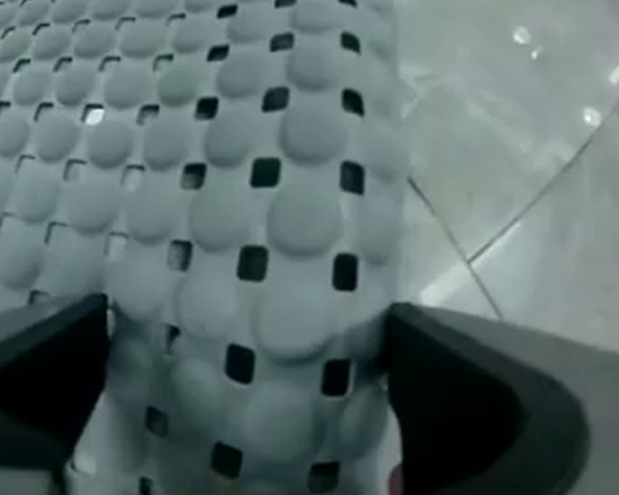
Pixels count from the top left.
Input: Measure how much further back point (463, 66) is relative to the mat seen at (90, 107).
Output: 0.9in
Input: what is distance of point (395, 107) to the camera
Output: 4.9in
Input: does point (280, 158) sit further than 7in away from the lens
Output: No
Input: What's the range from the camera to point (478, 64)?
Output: 5.4in
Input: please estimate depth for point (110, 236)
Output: 4.2in
